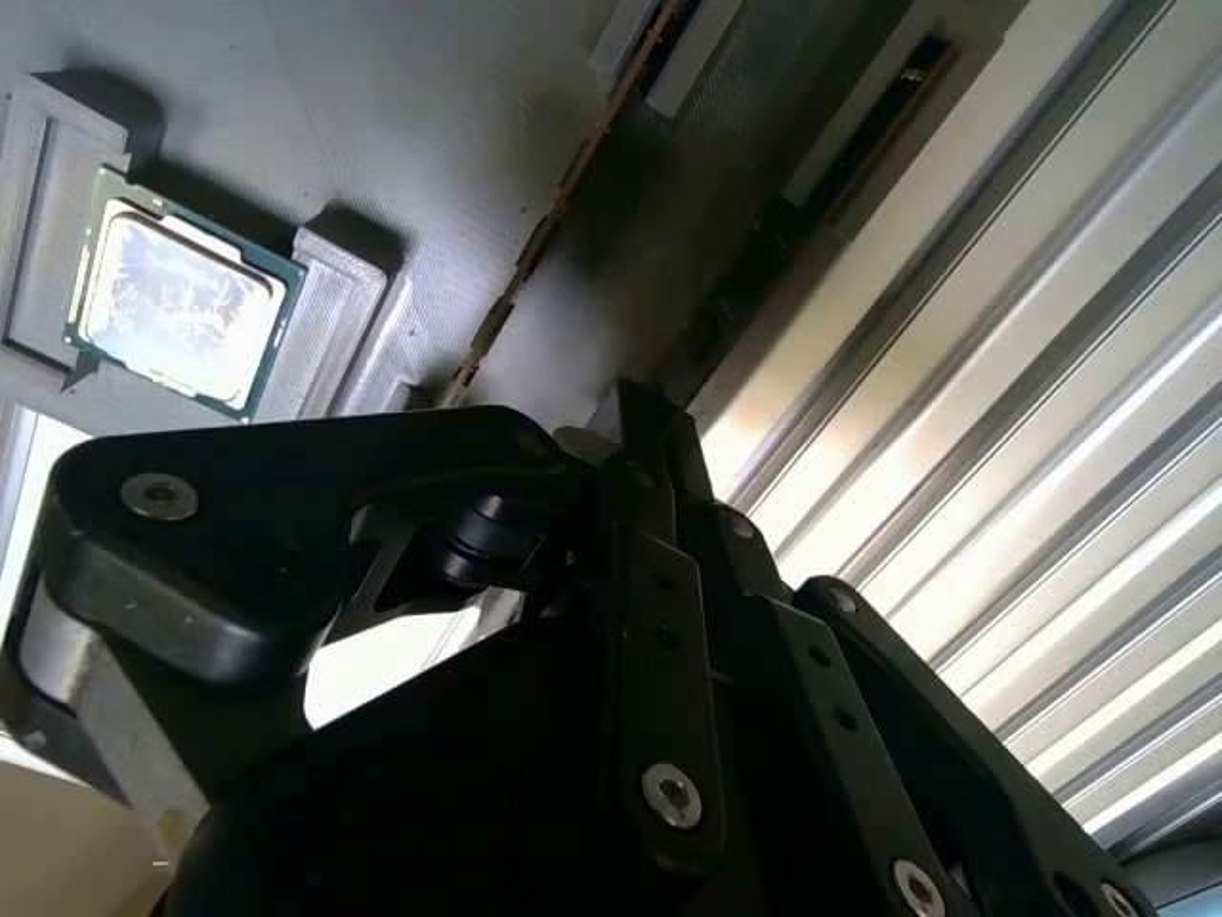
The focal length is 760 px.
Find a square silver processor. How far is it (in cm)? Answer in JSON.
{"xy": [176, 306], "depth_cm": 13.8}
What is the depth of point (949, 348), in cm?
16.5
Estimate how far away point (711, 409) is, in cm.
17.2
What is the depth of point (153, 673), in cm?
6.7
